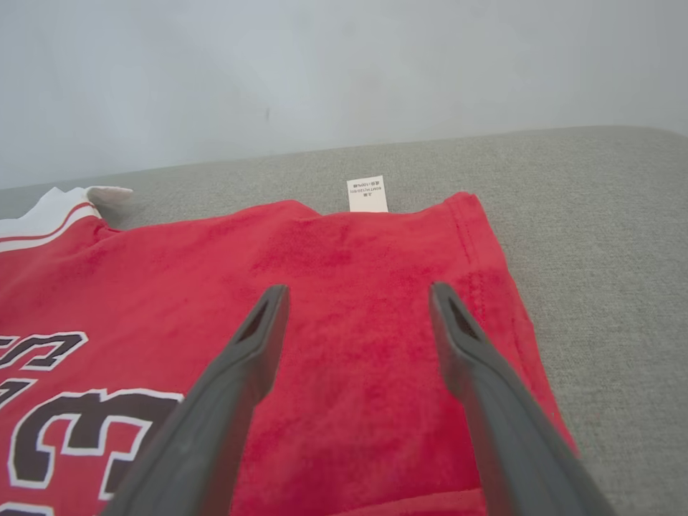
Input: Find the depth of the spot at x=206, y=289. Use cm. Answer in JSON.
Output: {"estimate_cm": 20}
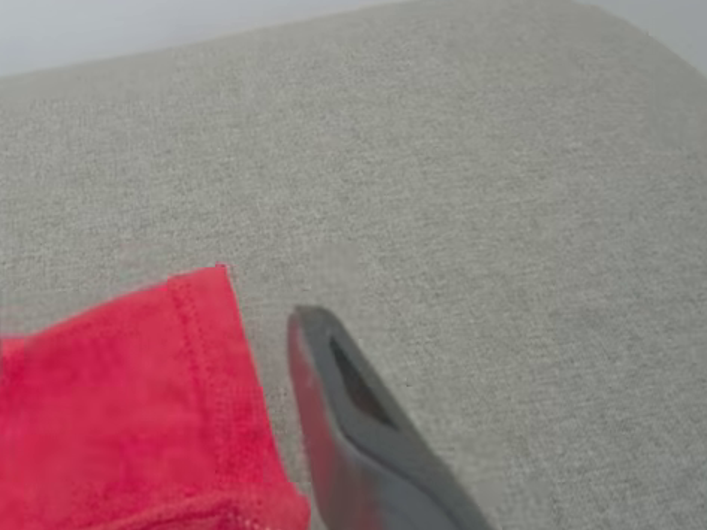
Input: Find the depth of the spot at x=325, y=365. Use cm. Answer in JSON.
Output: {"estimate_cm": 10}
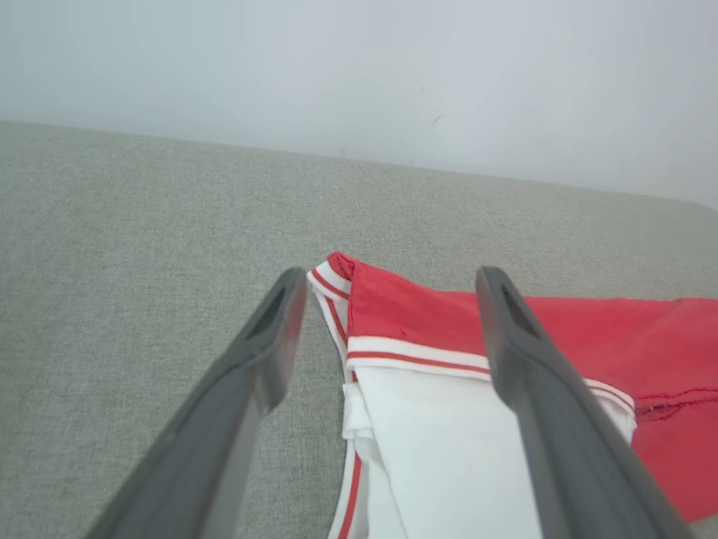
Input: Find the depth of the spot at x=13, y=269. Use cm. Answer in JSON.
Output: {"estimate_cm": 25}
